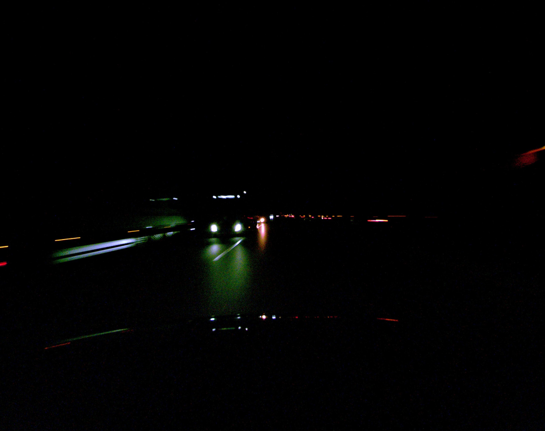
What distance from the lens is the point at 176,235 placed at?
40.9 feet

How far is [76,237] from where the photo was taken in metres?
6.06

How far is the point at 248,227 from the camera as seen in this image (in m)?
17.8

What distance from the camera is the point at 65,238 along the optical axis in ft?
18.9

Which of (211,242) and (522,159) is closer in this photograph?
(211,242)

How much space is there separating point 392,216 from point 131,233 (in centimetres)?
4702

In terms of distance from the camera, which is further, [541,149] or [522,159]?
[522,159]

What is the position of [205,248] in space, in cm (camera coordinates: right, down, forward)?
(-370, 168, 1039)

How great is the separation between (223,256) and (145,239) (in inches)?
174

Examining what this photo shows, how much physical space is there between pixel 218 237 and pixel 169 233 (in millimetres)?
4243

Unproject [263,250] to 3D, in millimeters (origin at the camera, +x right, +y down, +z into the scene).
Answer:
(-458, 1559, 9129)

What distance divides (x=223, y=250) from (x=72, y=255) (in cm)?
528

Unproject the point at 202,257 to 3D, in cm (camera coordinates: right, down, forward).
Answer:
(-300, 168, 804)

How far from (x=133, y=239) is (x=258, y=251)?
5626 millimetres

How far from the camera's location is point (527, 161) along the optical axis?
72.3ft

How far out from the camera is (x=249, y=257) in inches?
309

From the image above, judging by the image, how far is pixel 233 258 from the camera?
25.0 ft

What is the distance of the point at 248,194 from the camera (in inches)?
761

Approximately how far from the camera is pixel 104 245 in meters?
8.61

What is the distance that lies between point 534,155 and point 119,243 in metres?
40.2

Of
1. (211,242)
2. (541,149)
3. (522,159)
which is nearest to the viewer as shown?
(211,242)

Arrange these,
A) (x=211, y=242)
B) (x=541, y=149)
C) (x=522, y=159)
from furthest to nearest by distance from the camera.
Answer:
(x=522, y=159)
(x=541, y=149)
(x=211, y=242)
